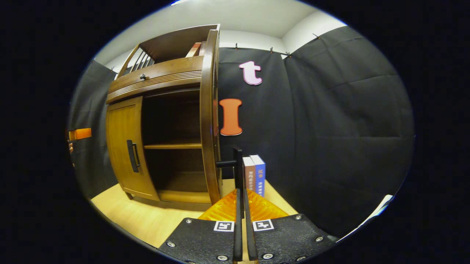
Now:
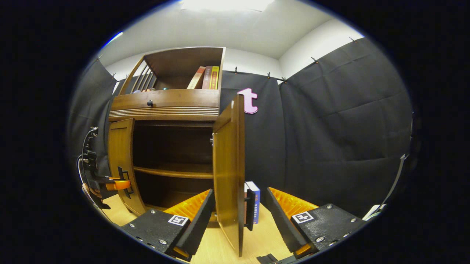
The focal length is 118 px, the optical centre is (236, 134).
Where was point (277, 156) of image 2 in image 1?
[286, 130]
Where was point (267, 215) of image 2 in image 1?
[275, 195]
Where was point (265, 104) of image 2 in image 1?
[270, 76]
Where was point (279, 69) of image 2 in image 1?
[283, 47]
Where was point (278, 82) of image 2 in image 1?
[282, 56]
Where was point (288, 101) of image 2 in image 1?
[294, 73]
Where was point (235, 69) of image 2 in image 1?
[236, 45]
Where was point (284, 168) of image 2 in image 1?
[293, 143]
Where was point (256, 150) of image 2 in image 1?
[263, 124]
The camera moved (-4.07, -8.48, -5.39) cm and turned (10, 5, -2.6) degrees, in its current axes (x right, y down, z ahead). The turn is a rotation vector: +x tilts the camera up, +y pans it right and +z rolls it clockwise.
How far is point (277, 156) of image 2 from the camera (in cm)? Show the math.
Same point in image 1: (286, 130)
Lens distortion: small
With the camera's turn undone = (286, 130) rotated by (-10, -5, 2.6) degrees = (274, 153)
Shift in x = 274 − 277 = -3 px, too small to triangulate
Estimated depth ≈ 106.6 cm
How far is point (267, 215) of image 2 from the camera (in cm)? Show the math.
Same point in image 1: (275, 195)
Lens distortion: too large to triangulate
Estimated depth ≈ 56.9 cm
